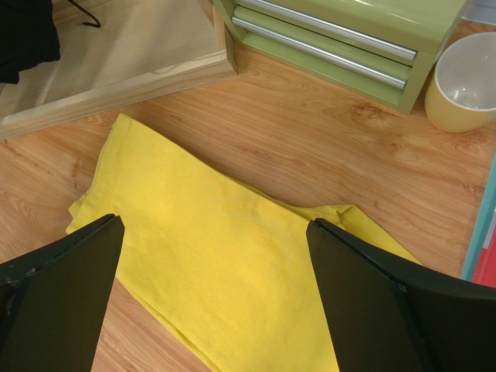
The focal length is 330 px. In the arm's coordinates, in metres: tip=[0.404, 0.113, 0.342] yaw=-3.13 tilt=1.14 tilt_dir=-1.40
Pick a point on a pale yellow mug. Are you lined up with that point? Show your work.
Pale yellow mug: at (483, 77)
Where the gripper would land if lowered vertically: (294, 247)
Gap right in the image ≈ 0.214 m
Gap up in the image ≈ 0.171 m
Image right, in the arm's axes = (cos(yaw), sin(yaw)) = (cos(-3.13), sin(-3.13)) = (-1.000, -0.012)
Image up, in the arm's axes = (-sin(yaw), cos(yaw)) = (0.012, -1.000)
Move = gap right × image right + gap up × image up = 0.214 × (-1.000, -0.012) + 0.171 × (0.012, -1.000) = (-0.212, -0.174) m
New position = tip + move = (0.404, 0.113) + (-0.212, -0.174) = (0.192, -0.061) m
Distance to move = √((-0.212)² + (-0.174)²) = 0.274 m
Lined up (within 0.02 m)? 0.274 ≥ 0.02, so no
